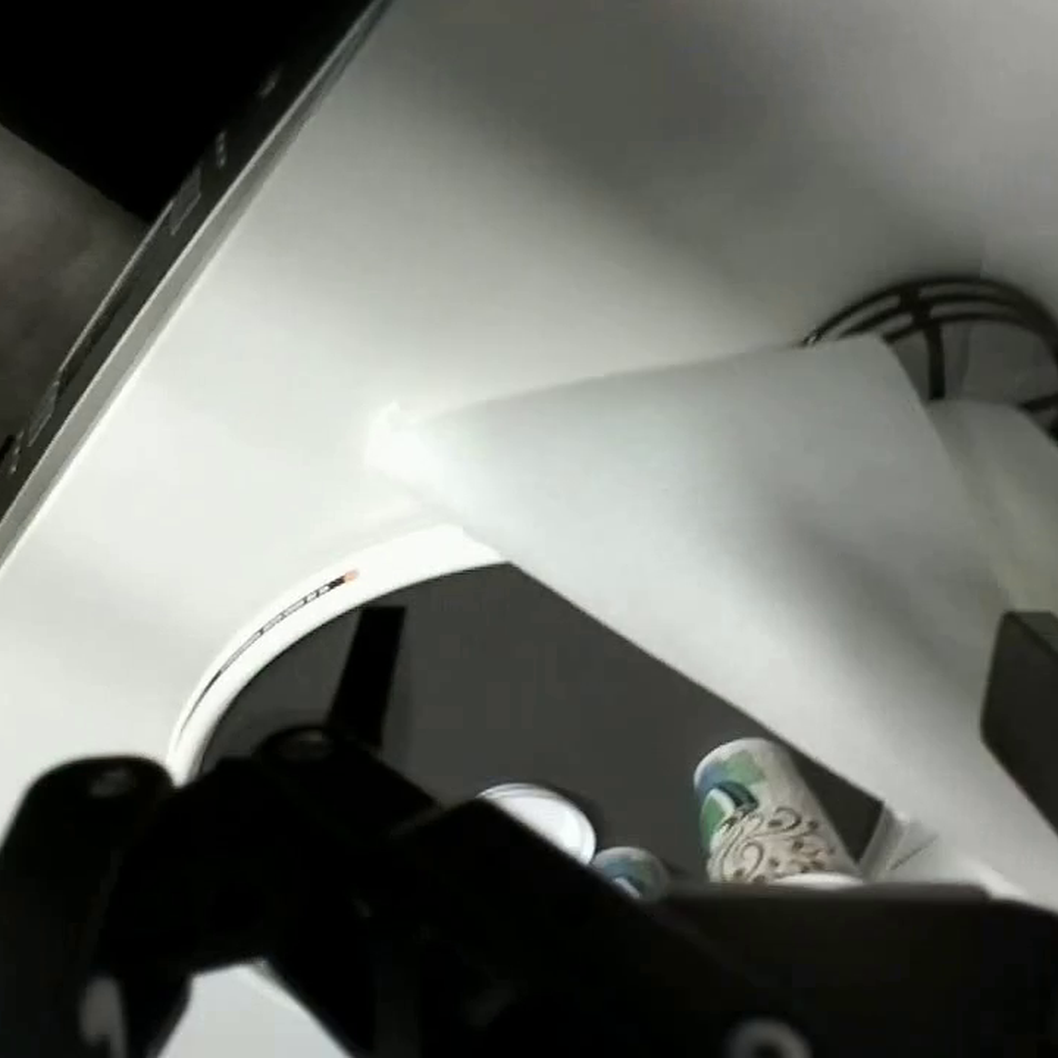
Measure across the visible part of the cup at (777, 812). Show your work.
Actual size ≈ 6.5 cm
Edges: (700, 823), (821, 807)
Size in pixels = √((821 − 700)² + (823 − 807)²) = 122 px
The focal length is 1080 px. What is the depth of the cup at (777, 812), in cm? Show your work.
Distance = focal length × actual size ÷ size in pixels = 1080 × 6.5 ÷ 122 = 57.5 cm
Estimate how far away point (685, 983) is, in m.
0.074
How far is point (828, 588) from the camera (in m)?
0.356
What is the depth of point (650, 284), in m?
0.491
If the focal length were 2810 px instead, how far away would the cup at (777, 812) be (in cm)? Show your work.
Distance = focal length × actual size ÷ size in pixels = 2810 × 6.5 ÷ 122 = 149.7 cm
